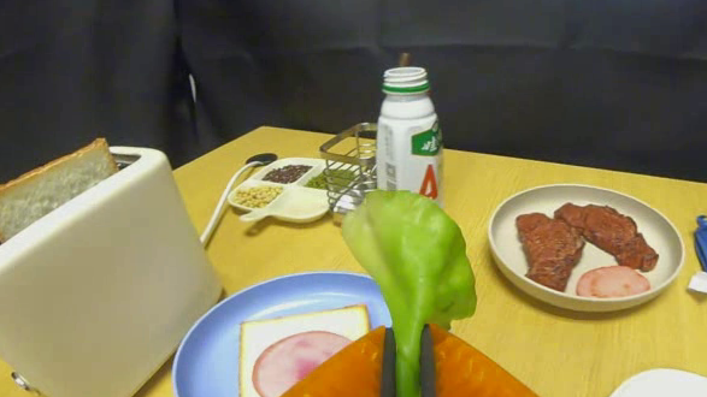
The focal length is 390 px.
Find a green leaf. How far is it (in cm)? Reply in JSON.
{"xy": [412, 262], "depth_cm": 15.6}
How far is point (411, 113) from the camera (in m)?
0.318
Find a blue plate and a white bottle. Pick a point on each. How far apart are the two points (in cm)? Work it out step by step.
Blue plate: at (213, 347), depth ≈ 24.0 cm
White bottle: at (408, 136), depth ≈ 32.1 cm
Difference across the image ≈ 23.3 cm
Depth difference = 32.1 - 24.0 = 8.1 cm
Total distance = √(difference across the image² + depth difference²) = √(23.3² + 8.1²) = 24.7 cm
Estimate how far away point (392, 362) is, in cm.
11.5
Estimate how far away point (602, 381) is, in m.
0.214
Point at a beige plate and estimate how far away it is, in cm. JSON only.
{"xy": [664, 262], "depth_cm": 31.3}
